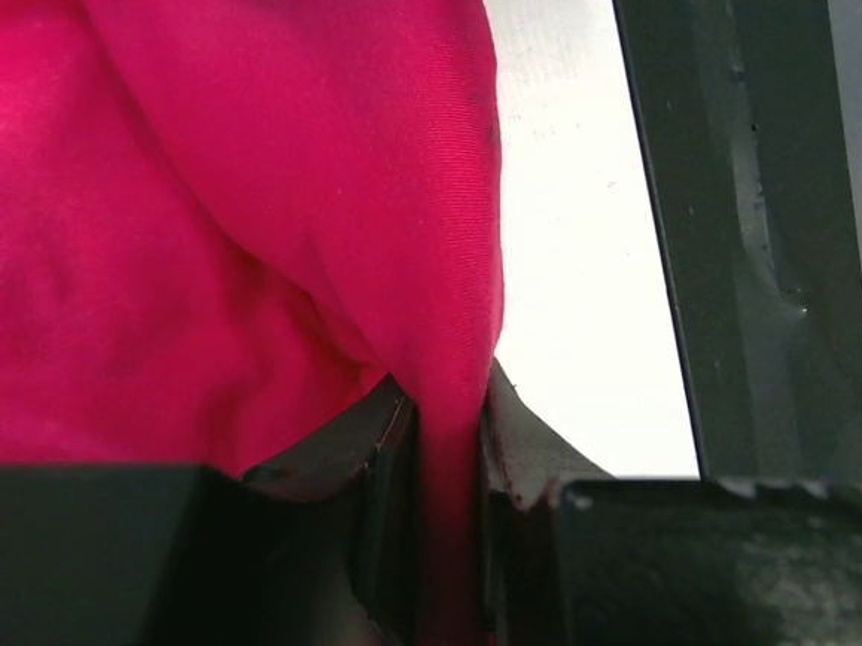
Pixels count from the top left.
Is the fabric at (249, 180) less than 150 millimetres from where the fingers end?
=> Yep
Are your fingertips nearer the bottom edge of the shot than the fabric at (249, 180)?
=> Yep
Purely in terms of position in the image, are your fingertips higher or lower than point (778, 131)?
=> Lower
